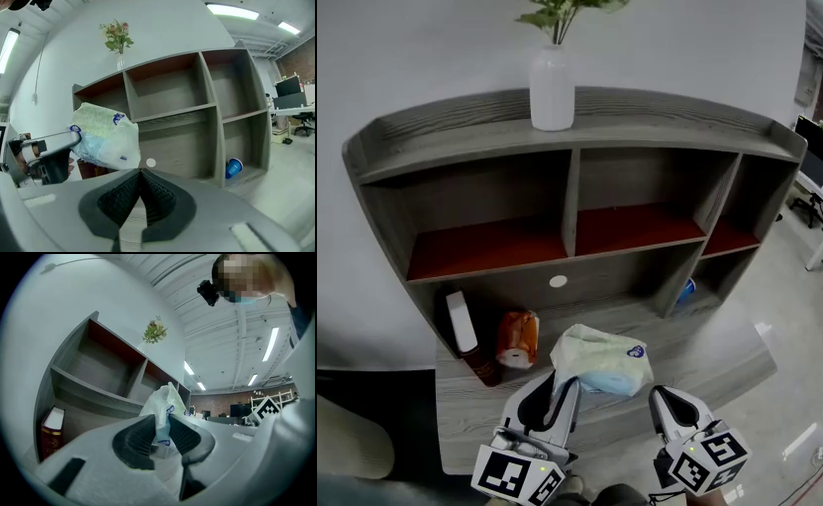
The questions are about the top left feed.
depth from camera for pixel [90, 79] Approx. 504 millimetres.
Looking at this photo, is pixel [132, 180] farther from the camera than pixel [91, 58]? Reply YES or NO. NO.
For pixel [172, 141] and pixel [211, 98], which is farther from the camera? Pixel [172, 141].
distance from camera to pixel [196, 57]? Approx. 342 millimetres.
